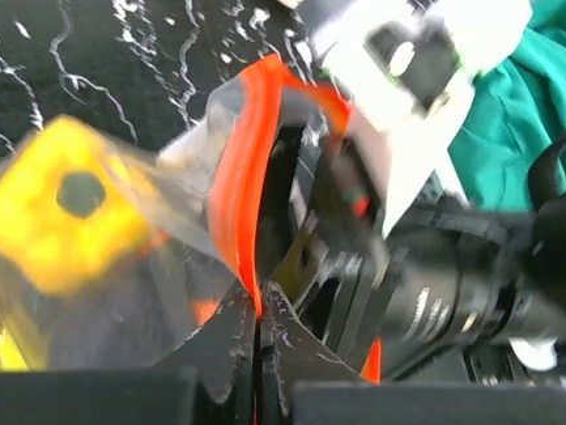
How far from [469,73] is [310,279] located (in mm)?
72

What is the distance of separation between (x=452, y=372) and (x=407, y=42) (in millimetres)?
413

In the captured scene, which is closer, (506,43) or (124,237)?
(506,43)

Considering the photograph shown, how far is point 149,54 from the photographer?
13.97 inches

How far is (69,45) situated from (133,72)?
0.04 m

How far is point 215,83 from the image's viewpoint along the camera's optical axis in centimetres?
38.2

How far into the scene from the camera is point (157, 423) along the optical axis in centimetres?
3.3

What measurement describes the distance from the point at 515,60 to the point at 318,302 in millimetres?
329

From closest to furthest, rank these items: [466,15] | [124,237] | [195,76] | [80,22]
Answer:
[466,15] < [124,237] < [80,22] < [195,76]

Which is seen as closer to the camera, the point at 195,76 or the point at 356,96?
the point at 356,96

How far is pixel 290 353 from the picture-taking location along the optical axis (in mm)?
92

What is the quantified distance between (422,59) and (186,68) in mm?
263

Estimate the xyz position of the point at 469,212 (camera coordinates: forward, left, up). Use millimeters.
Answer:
(204, -74, 0)

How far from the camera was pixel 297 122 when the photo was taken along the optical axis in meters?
0.20

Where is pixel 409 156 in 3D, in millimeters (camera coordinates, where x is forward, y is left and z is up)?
(155, -38, 17)

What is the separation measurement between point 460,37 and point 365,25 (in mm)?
25

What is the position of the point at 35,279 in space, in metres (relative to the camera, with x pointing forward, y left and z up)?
(0.237, 0.117, -0.032)

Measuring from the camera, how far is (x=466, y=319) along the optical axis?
191 millimetres

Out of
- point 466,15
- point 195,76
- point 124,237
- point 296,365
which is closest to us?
point 296,365

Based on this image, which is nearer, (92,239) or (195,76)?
(92,239)

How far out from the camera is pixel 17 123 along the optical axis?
11.76 inches

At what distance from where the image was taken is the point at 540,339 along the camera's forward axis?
0.20m

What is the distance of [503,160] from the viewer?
362mm
